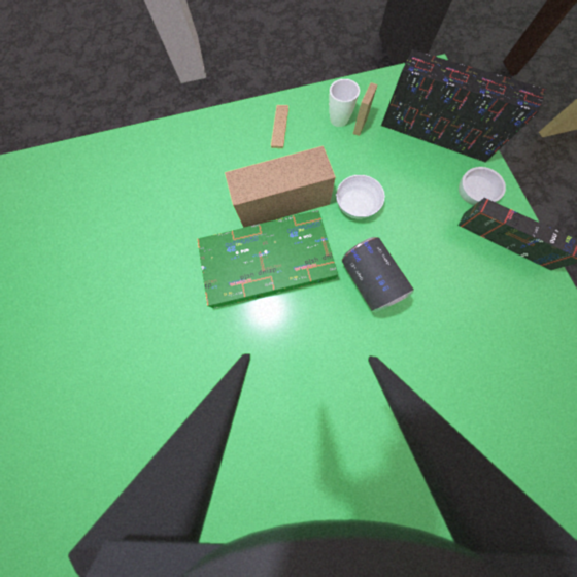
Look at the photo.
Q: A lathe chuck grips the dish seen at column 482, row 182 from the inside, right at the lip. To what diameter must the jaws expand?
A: about 71 mm
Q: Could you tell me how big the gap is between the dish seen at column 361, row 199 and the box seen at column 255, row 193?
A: about 10 mm
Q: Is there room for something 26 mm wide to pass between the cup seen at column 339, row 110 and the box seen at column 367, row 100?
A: nope
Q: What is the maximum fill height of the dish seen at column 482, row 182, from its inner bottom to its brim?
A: about 16 mm
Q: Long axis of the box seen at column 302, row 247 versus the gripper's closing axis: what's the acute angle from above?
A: about 14°
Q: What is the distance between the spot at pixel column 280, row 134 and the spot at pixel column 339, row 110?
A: about 129 mm
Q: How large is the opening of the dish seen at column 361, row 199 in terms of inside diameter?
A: about 87 mm
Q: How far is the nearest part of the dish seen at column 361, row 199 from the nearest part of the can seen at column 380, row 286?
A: about 53 mm
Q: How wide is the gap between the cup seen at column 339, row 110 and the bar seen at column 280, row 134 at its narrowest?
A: about 93 mm
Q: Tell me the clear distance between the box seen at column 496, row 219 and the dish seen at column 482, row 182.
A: about 21 mm
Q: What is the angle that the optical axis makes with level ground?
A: about 76°
